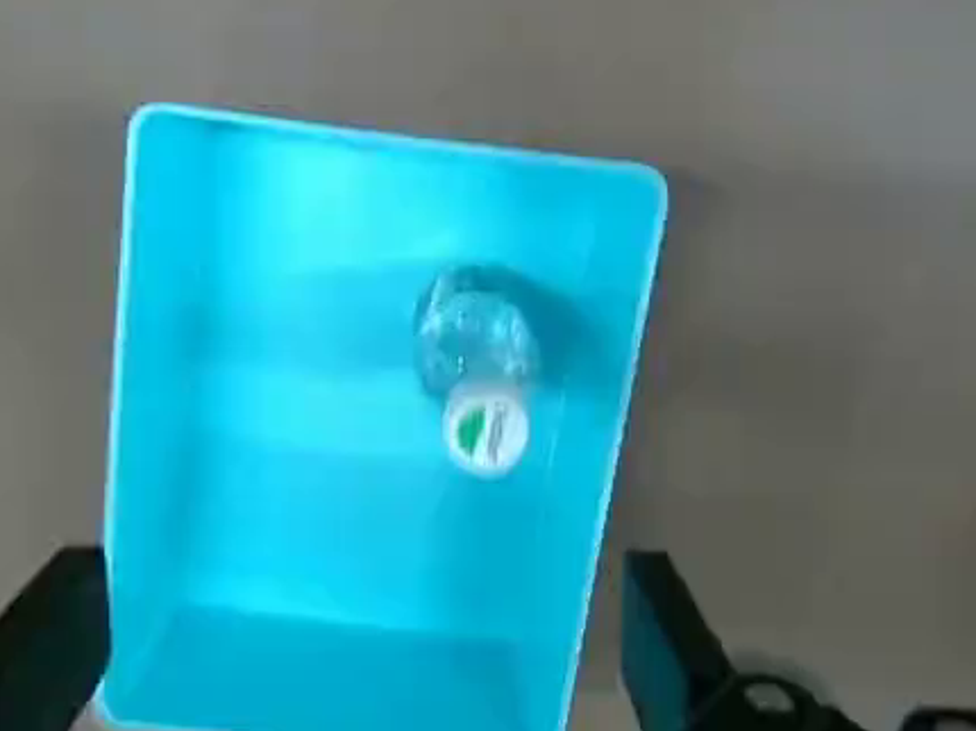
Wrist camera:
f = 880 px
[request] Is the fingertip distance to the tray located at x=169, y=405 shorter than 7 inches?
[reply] Nope.
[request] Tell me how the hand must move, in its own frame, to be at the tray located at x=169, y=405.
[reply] Left: 5.2 inches, down: 2.4 inches, forward: 12.6 inches.
